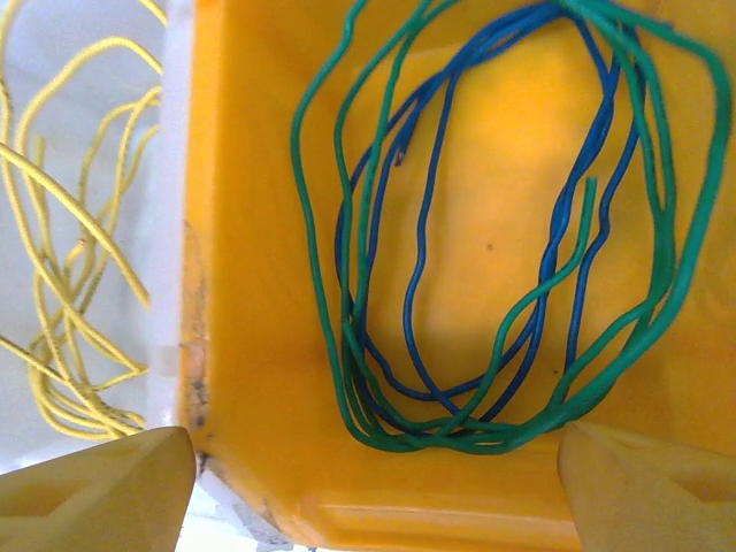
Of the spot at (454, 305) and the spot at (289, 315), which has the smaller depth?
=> The spot at (454, 305) and the spot at (289, 315) differ in depth, and the closer of them is the spot at (289, 315).
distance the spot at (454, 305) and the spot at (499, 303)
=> As the crow flies, the spot at (454, 305) to the spot at (499, 303) is 0.016 m.
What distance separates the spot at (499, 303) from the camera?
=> The photo places the spot at (499, 303) at a depth of 0.158 m.
